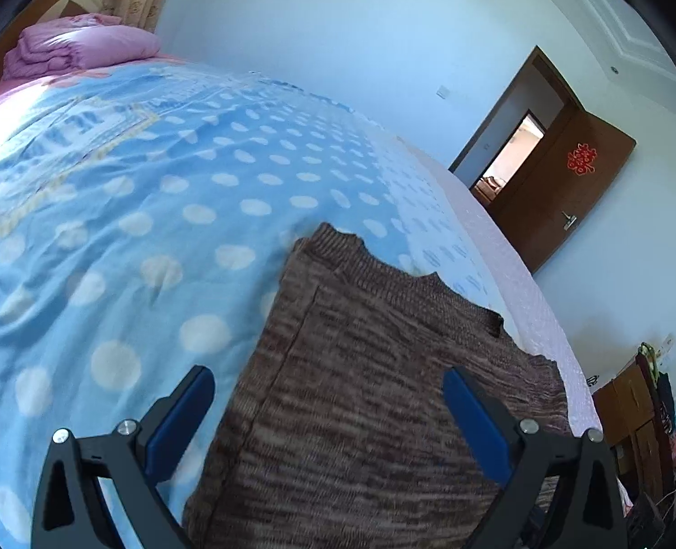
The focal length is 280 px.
Tell me whether point (411, 95) is closer to the camera than point (250, 333). Answer yes or no. -> No.
I wonder if point (512, 228) is further away from the camera than point (214, 201). Answer yes or no. -> Yes.
Give an estimate of the distance between point (273, 358) and point (512, 228). Measure in mm. -> 2723
How far is point (287, 230) from me, looking through this camera in mm? -> 244
is point (190, 262) behind point (273, 358) depth-wise
Answer yes or no. -> Yes.
What distance is there between point (214, 201) and point (250, 333) in mm? -> 140
Estimate how far point (287, 230) lies from point (190, 262) in the physical scene. Measure in mm. -> 97
